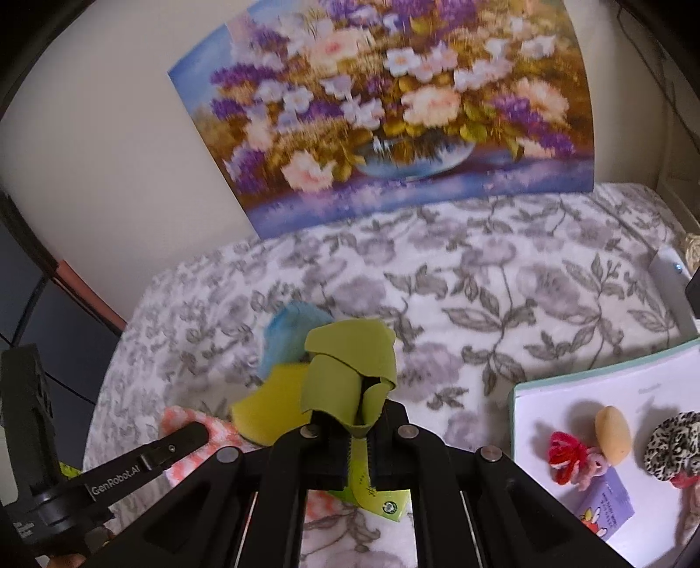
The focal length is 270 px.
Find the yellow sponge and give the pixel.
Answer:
(274, 406)

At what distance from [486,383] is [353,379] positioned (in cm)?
16.2

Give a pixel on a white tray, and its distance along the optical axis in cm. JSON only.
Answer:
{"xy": [569, 393], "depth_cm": 16.2}

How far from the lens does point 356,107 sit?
27.7 cm

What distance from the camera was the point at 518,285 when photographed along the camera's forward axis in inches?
9.45

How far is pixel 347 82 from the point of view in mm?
251

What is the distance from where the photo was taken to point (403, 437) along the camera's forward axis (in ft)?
0.252

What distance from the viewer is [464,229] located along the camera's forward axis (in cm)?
31.2

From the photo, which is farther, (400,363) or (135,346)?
(135,346)

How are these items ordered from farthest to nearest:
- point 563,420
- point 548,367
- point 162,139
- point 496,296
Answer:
point 162,139 → point 496,296 → point 548,367 → point 563,420

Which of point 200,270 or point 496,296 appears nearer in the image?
point 496,296

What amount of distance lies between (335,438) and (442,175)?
357mm

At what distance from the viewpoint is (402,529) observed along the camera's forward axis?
156mm

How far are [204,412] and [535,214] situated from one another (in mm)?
508

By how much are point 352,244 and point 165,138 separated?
43.6 cm

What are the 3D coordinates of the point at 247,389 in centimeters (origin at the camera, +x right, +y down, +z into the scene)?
(-12.7, 9.8, 29.1)

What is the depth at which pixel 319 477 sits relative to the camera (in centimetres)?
6.8

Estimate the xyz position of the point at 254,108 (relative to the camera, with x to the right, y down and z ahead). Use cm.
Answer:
(-14.4, -28.9, 28.9)

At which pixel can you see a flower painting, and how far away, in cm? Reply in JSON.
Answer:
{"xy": [394, 109], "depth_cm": 27.1}

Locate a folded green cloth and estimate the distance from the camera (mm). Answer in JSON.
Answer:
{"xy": [350, 363], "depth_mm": 99}

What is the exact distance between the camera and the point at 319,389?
87 millimetres
